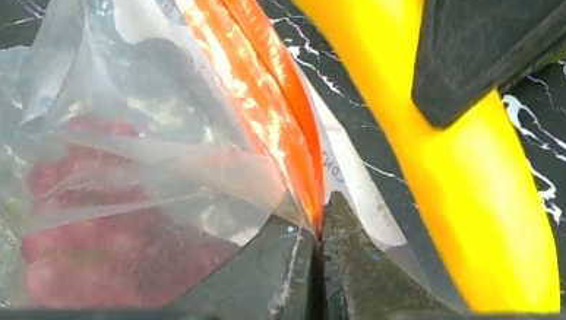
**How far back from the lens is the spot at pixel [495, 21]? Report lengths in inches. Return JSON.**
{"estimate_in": 6.3}

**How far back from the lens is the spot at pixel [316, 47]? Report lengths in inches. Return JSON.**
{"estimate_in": 16.9}

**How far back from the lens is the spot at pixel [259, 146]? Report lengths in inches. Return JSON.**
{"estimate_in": 4.7}

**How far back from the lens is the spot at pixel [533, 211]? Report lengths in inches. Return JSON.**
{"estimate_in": 6.8}

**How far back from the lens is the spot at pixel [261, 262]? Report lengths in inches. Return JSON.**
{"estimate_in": 4.0}

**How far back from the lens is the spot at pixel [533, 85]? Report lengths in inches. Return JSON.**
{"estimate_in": 17.5}

